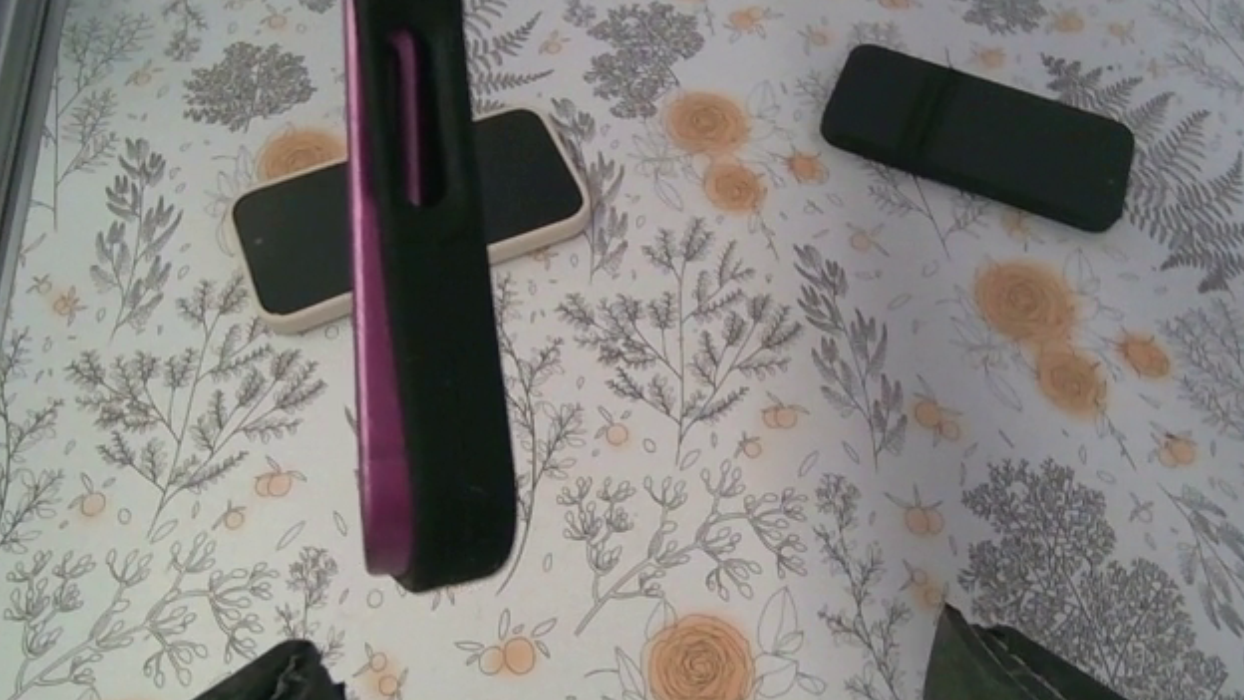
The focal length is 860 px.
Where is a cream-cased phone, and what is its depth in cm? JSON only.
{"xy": [535, 192], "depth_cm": 38.5}
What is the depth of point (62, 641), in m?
0.303
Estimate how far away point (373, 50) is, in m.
0.091
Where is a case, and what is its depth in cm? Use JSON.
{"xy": [429, 232], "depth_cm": 9.1}
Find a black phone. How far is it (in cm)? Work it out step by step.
Pixel: (983, 134)
Opposite edges: (835, 88), (1129, 184)
Size in pixels = √((1129 − 835)² + (184 − 88)²) = 309 px
Actual size ≈ 14.8 cm
Distance = focal length × actual size ÷ size in pixels = 860 × 14.8 ÷ 309 = 41.2 cm
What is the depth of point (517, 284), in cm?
37.8
